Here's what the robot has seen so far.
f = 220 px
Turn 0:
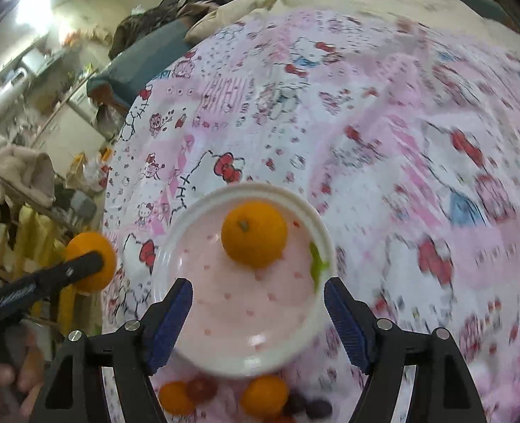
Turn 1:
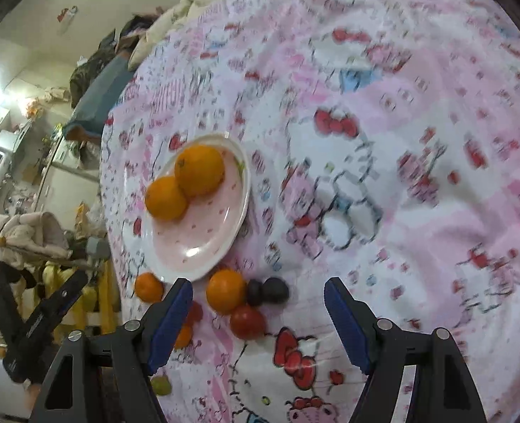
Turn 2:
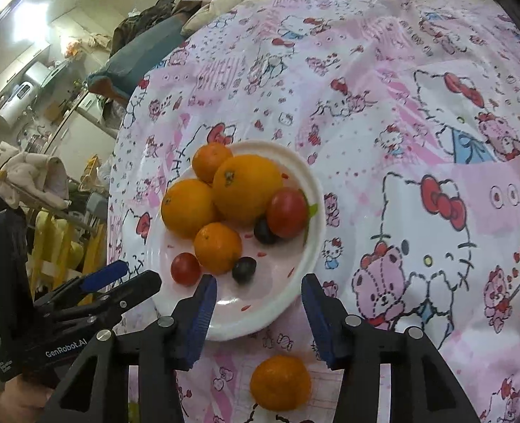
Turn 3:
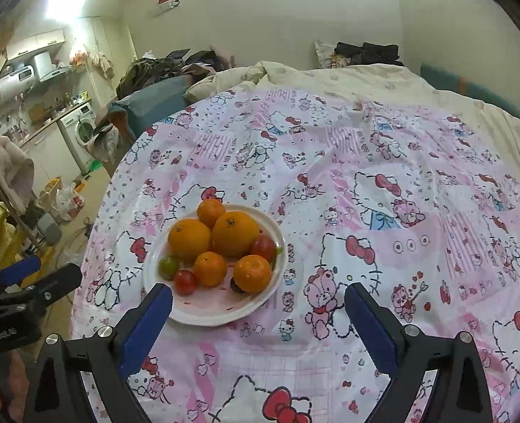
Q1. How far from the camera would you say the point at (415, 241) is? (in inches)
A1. 9.8

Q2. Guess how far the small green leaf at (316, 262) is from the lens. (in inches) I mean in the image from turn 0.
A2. 7.4

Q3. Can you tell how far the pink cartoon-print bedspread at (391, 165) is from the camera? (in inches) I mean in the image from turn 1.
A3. 6.1

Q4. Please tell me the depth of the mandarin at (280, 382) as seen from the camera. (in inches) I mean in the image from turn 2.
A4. 4.3

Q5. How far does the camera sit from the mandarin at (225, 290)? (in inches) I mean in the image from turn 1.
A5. 7.1

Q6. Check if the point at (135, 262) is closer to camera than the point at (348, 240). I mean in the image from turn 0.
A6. No.

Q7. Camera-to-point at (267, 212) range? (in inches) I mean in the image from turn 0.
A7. 7.6

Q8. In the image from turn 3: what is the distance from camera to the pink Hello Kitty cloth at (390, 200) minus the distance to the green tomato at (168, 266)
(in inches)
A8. 1.8

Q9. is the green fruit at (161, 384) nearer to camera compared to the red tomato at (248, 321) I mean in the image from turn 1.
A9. No.

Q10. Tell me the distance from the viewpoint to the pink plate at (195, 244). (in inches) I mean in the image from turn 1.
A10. 10.4

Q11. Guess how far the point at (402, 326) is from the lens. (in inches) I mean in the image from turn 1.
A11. 4.4

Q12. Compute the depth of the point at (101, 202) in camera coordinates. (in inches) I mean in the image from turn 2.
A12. 59.5

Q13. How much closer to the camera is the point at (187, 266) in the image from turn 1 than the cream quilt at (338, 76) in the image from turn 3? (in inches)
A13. 30.2

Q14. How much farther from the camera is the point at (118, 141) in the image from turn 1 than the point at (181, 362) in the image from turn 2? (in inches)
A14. 14.6

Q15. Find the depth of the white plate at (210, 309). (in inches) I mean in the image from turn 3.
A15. 9.3

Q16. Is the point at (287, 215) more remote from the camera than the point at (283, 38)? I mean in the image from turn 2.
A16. No.

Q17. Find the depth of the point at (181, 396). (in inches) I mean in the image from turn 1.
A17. 7.3

